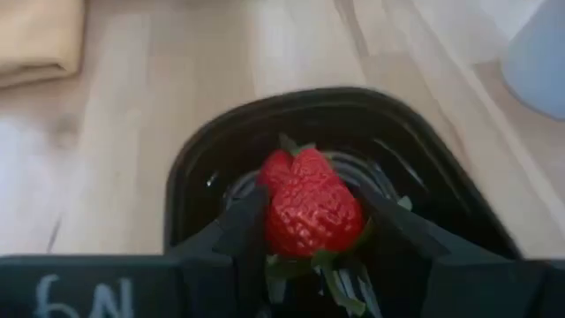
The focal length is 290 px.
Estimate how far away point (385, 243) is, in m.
0.08
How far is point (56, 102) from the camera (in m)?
0.24
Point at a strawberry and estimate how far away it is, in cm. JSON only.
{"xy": [314, 216], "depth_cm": 8.8}
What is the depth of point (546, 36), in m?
0.19
